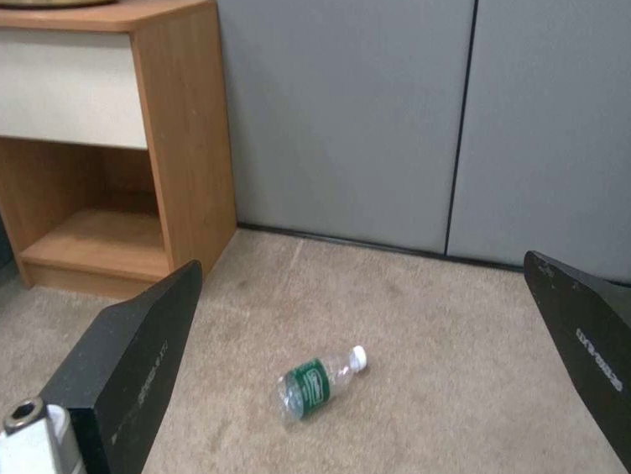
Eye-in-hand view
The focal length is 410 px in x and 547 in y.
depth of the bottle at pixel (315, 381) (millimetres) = 663
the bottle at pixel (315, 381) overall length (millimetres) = 174
